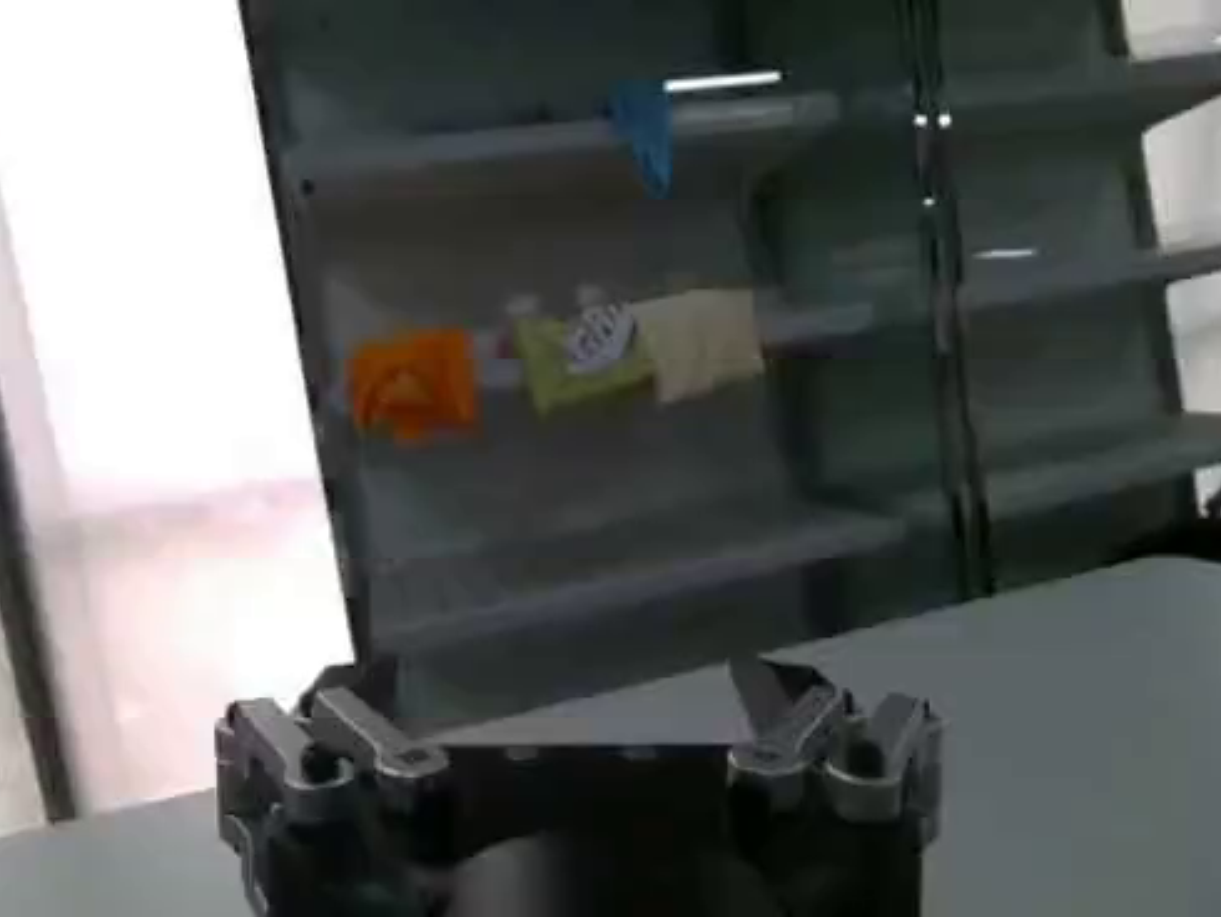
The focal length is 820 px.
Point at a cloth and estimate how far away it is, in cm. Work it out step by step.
Pixel: (693, 325)
Edges: (687, 292), (717, 387)
Apparent size = √((717 − 687)² + (387 − 292)²) = 100 px
Actual size ≈ 15.6 cm
Depth = focal length × actual size ÷ apparent size = 820 × 15.6 ÷ 100 = 127.9 cm
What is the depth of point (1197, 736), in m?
0.51
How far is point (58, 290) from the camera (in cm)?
164.6
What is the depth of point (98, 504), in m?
1.69
